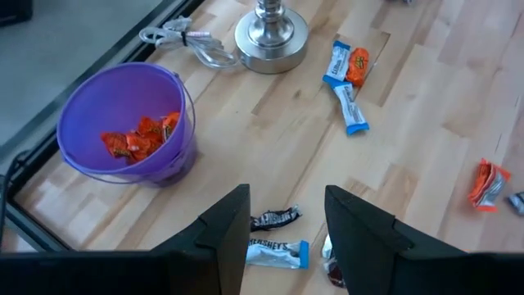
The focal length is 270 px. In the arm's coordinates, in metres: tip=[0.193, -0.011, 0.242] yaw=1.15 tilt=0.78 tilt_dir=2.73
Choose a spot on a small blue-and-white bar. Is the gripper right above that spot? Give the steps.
Small blue-and-white bar: pixel (277, 253)
Spot straight below the gripper: (275, 245)
Offset right in the image: about 0.003 m
Offset up in the image: about -0.010 m
Image right, in the arm's axes = (cos(yaw), sin(yaw)) = (cos(1.15), sin(1.15)) = (0.408, 0.913)
Image up, in the arm's axes = (-sin(yaw), cos(yaw)) = (-0.913, 0.408)
Move = offset right * image right + offset up * image up = 0.003 * (0.408, 0.913) + (-0.010) * (-0.913, 0.408) = (0.010, -0.001) m
Goal = tip + move = (0.193, -0.011) + (0.010, -0.001) = (0.203, -0.012) m
Distance to move = sqrt(0.010^2 + (-0.001)^2) = 0.010 m
Lined up (within 0.02 m)? 0.010 < 0.02, so yes
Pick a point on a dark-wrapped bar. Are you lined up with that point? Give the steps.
Dark-wrapped bar: pixel (276, 219)
Spot straight below the gripper: (275, 245)
Offset right in the image: about 0.002 m
Offset up in the image: about 0.032 m
Image right, in the arm's axes = (cos(yaw), sin(yaw)) = (cos(1.15), sin(1.15)) = (0.408, 0.913)
Image up, in the arm's axes = (-sin(yaw), cos(yaw)) = (-0.913, 0.408)
Move = offset right * image right + offset up * image up = 0.002 * (0.408, 0.913) + 0.032 * (-0.913, 0.408) = (-0.028, 0.015) m
Goal = tip + move = (0.193, -0.011) + (-0.028, 0.015) = (0.165, 0.004) m
Distance to move = sqrt((-0.028)^2 + 0.015^2) = 0.032 m
Lined up (within 0.02 m)? 0.032 >= 0.02, so no
